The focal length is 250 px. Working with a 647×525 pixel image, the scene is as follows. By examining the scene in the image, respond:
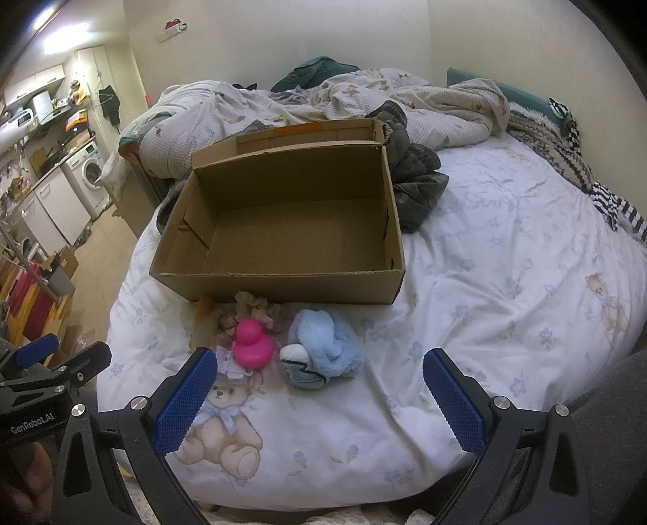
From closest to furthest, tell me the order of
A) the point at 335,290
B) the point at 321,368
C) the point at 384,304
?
the point at 321,368 → the point at 335,290 → the point at 384,304

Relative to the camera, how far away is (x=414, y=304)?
10.69 inches

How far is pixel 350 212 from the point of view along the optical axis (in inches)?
14.32

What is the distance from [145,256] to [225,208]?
20.7 centimetres

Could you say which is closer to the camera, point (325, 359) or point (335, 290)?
point (325, 359)

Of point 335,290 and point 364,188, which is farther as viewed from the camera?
point 364,188

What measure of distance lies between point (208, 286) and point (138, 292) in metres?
0.215

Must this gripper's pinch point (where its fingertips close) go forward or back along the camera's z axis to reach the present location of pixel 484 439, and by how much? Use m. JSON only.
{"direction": "back", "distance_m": 0.077}

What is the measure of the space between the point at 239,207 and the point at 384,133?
0.265 meters

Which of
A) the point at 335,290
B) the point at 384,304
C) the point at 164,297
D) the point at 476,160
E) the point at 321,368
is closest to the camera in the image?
the point at 321,368

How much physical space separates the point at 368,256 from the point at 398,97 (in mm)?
821

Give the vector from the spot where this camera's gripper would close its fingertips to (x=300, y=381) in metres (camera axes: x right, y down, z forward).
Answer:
(-0.021, 0.058, 0.089)

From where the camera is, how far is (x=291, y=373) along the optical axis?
0.214m

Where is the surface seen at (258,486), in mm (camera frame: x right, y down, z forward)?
(-62, 201, 175)

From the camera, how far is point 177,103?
0.655m

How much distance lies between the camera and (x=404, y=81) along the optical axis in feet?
3.263

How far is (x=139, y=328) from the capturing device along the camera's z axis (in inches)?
11.94

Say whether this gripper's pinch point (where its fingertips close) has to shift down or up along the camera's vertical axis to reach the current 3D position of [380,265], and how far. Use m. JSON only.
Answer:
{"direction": "up", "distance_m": 0.056}

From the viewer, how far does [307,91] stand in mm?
1039

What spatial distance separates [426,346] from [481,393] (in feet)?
0.617

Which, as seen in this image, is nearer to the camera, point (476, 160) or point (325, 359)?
point (325, 359)

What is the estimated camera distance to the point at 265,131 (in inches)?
17.14

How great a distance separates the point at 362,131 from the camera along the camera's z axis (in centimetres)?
41.3

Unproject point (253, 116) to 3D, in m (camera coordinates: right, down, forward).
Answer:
(-0.199, -0.480, 0.594)

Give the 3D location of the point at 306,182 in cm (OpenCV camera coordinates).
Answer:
(-2.2, -14.4, 34.7)

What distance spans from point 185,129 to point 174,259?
470 mm

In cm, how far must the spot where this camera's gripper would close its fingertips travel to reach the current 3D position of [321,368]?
8.0
